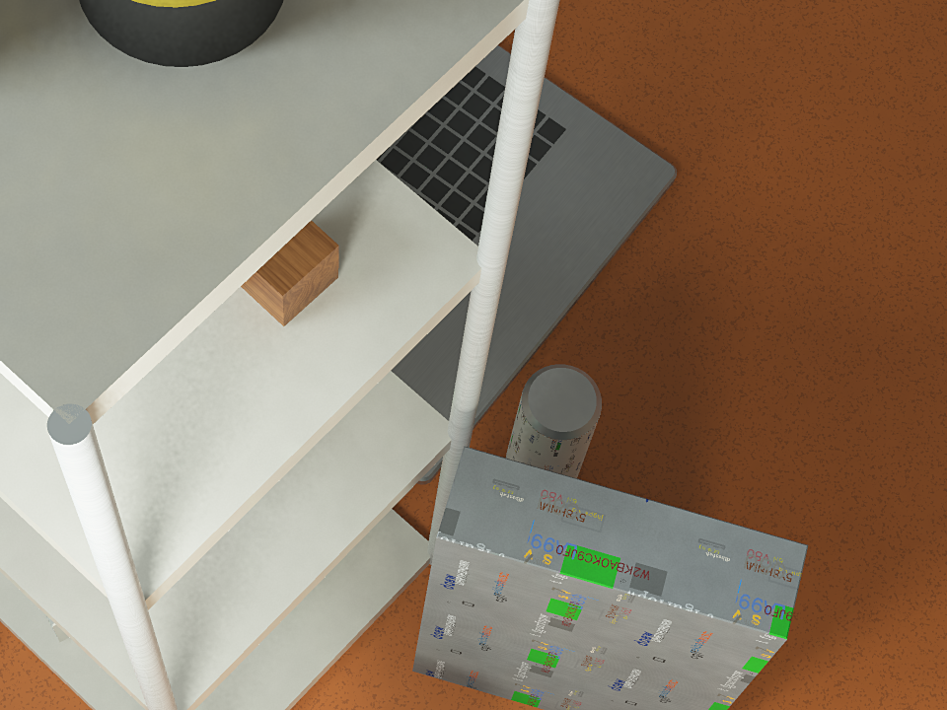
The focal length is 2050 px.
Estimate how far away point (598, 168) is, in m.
1.540
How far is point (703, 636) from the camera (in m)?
1.139
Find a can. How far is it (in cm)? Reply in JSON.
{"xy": [555, 419], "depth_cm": 133.1}
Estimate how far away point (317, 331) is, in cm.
95.0
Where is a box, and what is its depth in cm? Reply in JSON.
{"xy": [598, 595], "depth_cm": 112.3}
